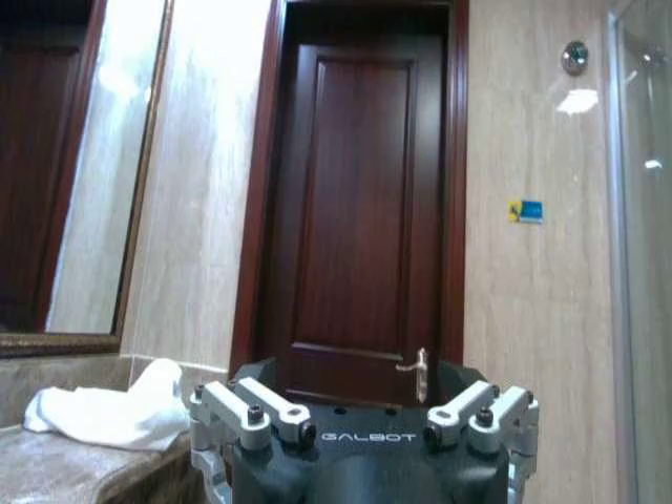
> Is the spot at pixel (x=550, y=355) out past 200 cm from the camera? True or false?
False.
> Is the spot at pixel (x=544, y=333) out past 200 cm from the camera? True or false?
False.
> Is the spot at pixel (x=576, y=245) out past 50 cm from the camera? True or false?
True.
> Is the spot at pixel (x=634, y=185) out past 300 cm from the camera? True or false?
False.
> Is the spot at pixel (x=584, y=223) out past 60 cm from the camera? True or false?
True.
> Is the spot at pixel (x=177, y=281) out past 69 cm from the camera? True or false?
True.
